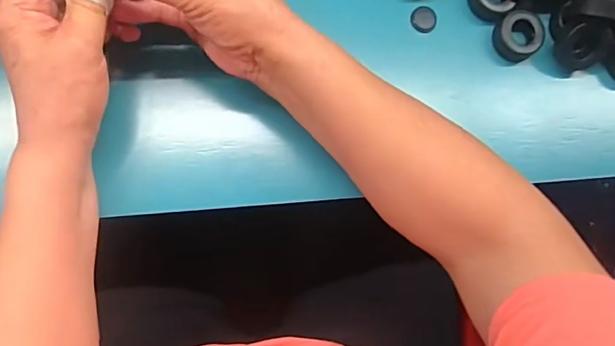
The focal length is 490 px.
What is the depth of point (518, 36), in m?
0.38
